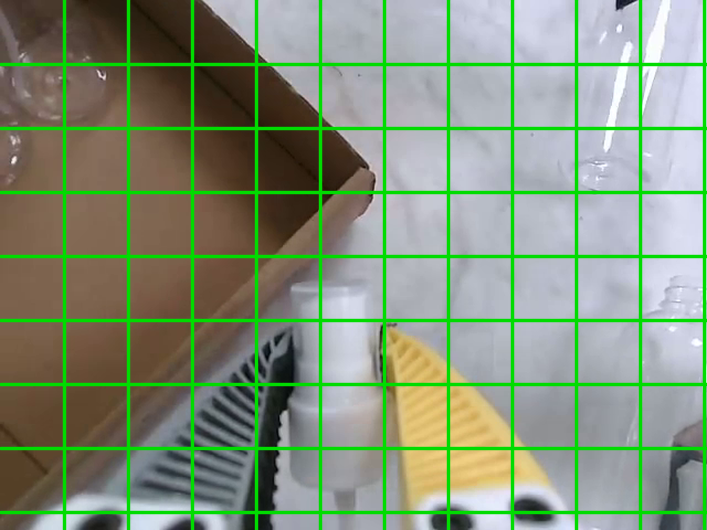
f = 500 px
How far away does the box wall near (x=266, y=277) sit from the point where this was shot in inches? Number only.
5.8
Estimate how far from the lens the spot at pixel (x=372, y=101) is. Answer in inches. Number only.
8.1
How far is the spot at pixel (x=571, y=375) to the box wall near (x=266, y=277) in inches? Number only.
5.2
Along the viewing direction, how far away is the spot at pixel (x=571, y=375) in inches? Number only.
8.0
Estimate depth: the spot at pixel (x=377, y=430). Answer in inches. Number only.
4.4
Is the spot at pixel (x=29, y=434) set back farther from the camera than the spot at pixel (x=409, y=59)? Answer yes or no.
No.
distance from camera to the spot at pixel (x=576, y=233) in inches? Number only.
8.2
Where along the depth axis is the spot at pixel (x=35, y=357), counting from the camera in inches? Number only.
7.0
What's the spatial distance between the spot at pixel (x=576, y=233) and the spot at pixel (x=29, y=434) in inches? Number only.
8.7
